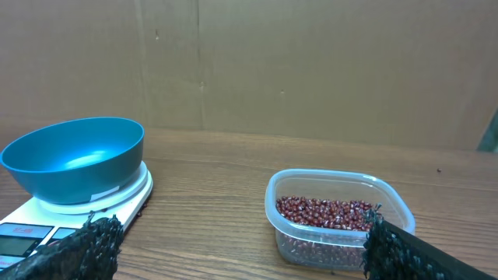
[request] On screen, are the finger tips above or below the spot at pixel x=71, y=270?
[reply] Above
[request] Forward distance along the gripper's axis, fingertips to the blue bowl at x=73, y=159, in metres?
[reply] 0.277 m
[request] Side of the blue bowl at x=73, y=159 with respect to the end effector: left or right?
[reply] Left
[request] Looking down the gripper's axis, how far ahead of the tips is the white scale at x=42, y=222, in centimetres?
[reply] 16.8 cm
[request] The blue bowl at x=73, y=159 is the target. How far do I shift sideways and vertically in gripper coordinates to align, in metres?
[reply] Left by 0.279 m; down by 0.126 m
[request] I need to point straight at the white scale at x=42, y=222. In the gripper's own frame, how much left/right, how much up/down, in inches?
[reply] Left by 10.1 in; down by 6.1 in
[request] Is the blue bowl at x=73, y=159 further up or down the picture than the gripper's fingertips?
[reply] Up
